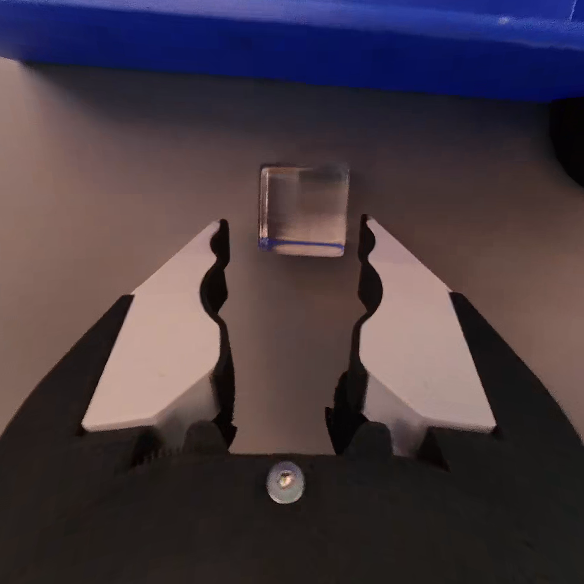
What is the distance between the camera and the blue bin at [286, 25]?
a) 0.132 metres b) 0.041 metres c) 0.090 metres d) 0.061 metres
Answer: d
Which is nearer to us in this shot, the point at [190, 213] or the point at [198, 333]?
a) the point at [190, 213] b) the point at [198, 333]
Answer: b
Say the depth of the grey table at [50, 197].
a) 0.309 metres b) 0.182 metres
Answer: b
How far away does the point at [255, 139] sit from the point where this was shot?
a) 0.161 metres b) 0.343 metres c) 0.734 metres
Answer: a
